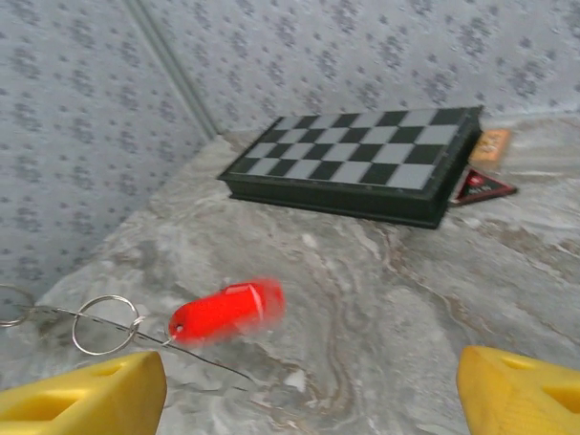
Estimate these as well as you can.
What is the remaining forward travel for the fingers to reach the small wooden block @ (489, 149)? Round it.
Along the gripper's pointing direction, the small wooden block @ (489, 149) lies ahead of the fingertips by 36 cm.
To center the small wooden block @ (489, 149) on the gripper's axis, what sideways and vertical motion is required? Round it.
Aligning the claw with the small wooden block @ (489, 149) in the gripper's own frame takes 22 cm right and 3 cm down.
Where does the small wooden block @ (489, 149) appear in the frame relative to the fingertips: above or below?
The small wooden block @ (489, 149) appears above the fingertips in the frame.
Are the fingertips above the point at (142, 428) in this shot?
Yes.
